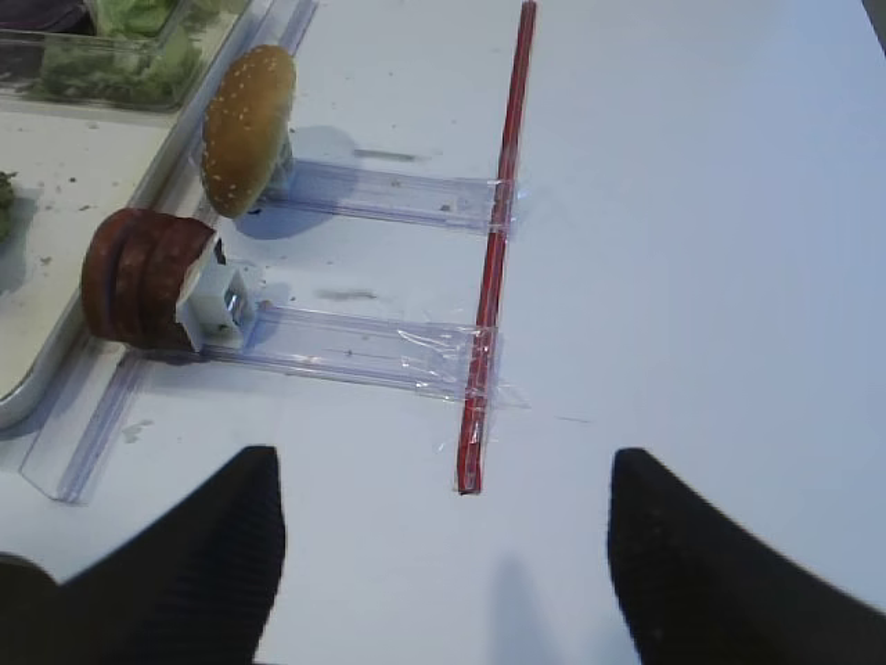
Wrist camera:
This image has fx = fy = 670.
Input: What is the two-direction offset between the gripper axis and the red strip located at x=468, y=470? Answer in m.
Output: 0.011 m to the right, 0.103 m down
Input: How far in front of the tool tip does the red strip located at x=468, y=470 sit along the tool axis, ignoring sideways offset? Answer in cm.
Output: 15.6 cm
